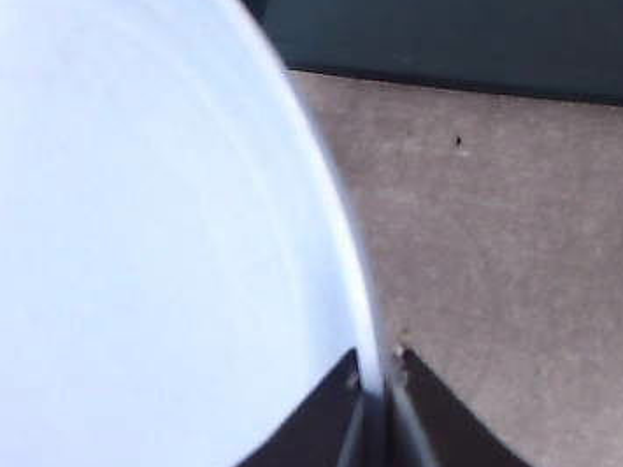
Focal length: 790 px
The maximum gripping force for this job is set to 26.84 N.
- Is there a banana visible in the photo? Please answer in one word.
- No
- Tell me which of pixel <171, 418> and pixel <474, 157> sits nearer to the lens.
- pixel <171, 418>
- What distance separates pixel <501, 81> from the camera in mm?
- 341 millimeters
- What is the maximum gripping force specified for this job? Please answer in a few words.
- 26.84 N
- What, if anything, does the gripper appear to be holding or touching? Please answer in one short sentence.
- The gripper appears to be at the rim of a large, pale, rounded object resembling a plate.
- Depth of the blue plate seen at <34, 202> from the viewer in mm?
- 178 millimeters
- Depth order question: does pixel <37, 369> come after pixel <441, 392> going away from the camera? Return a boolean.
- true
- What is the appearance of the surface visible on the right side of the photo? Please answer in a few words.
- A brownish, speckled flat surface
